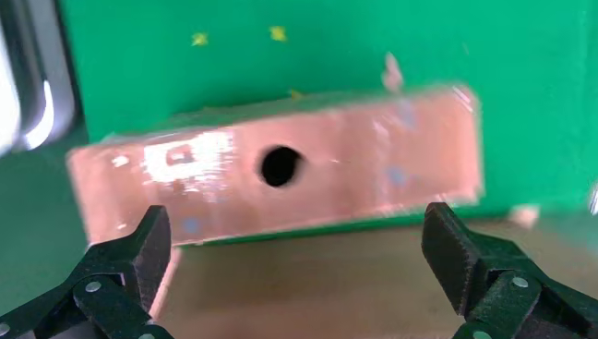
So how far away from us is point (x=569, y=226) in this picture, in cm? 45.1cm
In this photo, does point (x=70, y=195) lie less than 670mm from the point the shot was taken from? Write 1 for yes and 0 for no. 1
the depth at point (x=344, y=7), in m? 0.389m
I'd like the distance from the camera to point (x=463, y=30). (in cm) 40.1cm
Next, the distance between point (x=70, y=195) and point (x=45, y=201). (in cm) 3.1cm
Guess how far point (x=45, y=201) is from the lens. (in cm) 42.1cm
